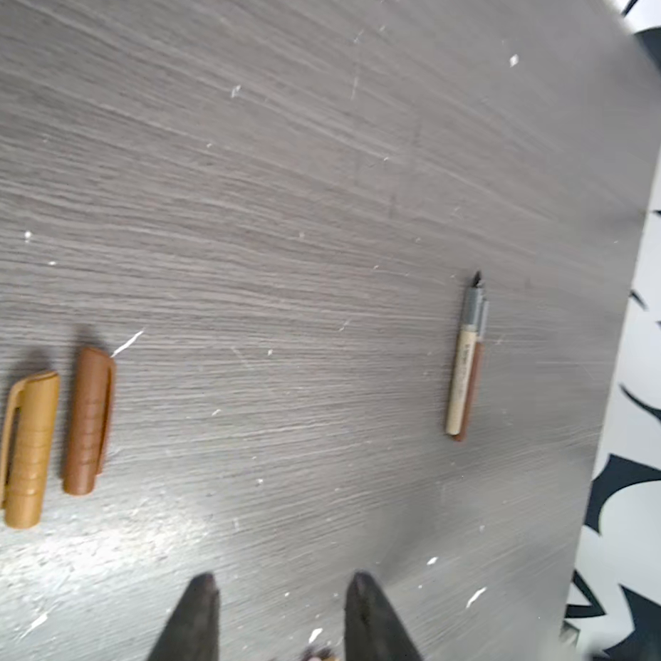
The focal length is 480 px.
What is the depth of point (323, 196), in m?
0.273
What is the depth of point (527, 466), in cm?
51.0
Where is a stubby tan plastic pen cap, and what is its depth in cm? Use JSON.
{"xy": [22, 465], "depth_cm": 18.3}
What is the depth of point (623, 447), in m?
0.685
